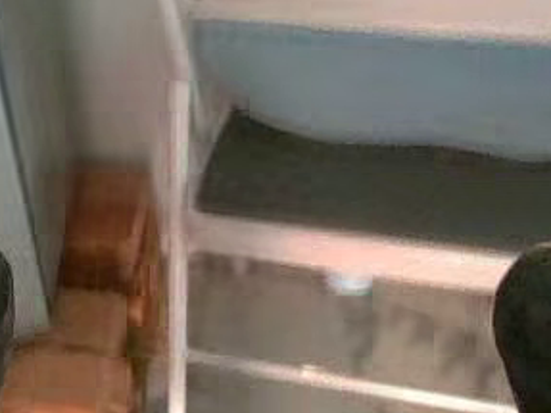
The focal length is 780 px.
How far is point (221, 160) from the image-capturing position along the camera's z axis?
831 mm

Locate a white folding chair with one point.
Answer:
(438, 73)

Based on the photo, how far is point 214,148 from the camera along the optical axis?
84.0cm

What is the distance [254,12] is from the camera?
66.6 cm

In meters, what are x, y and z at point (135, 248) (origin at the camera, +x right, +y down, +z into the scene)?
(-0.191, 0.058, 1.037)

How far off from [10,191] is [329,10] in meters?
0.34

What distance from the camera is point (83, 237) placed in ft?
3.39

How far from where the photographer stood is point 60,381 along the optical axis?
0.84m

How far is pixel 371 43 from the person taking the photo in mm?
683

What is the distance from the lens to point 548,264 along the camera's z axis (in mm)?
98

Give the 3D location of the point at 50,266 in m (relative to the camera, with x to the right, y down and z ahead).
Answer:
(-0.255, 0.068, 0.856)

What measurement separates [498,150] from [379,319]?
42.6 centimetres

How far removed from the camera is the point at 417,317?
118.6cm
